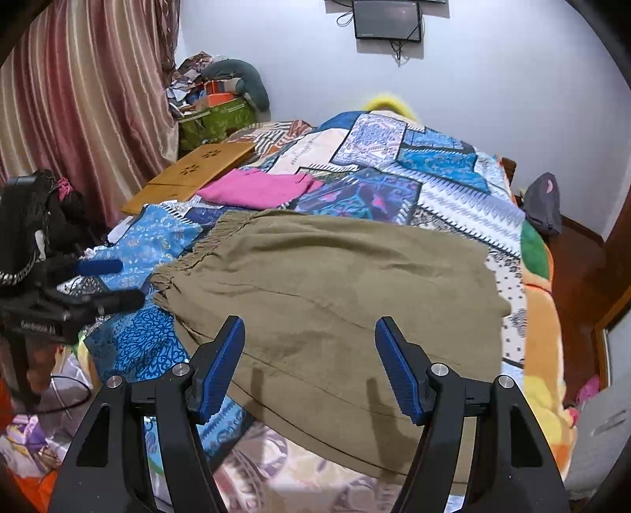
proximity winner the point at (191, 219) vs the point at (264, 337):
The point at (264, 337).
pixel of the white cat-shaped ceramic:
Not in view.
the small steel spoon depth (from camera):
Small steel spoon not found.
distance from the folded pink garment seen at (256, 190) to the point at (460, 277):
42.4 cm.
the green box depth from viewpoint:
135.1 cm.
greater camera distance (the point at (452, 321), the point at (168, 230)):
The point at (168, 230).
